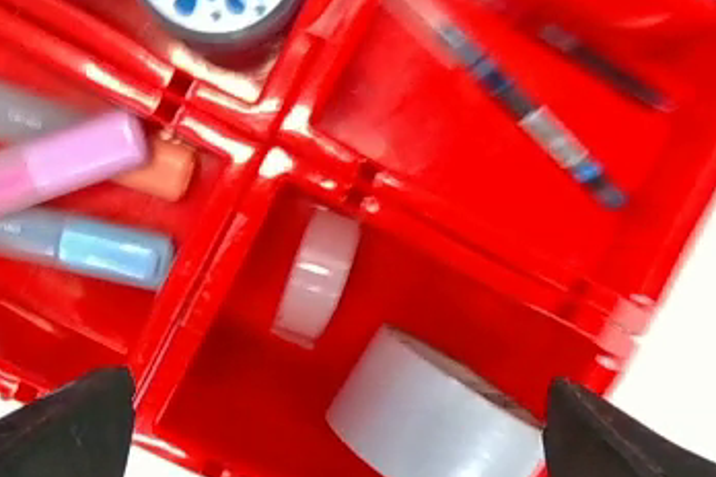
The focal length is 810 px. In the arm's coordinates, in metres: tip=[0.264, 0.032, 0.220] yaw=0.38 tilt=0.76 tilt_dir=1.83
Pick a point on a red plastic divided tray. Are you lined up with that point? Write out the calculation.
Red plastic divided tray: at (486, 258)
Where the gripper would land if lowered straight down: (303, 284)
Offset right in the picture ≈ 0.065 m
Offset up in the picture ≈ 0.014 m
Picture right, in the arm's axes = (cos(yaw), sin(yaw)) = (cos(0.38), sin(0.38)) = (0.929, 0.371)
Picture up, in the arm's axes = (-sin(yaw), cos(yaw)) = (-0.371, 0.929)
Move = offset right × picture right + offset up × picture up = 0.065 × (0.929, 0.371) + 0.014 × (-0.371, 0.929) = (0.055, 0.037) m
Goal = tip + move = (0.264, 0.032) + (0.055, 0.037) = (0.319, 0.069) m
Length of the move = √(0.055² + 0.037²) = 0.066 m
Lined up (within 0.02 m)? 0.066 ≥ 0.02, so no
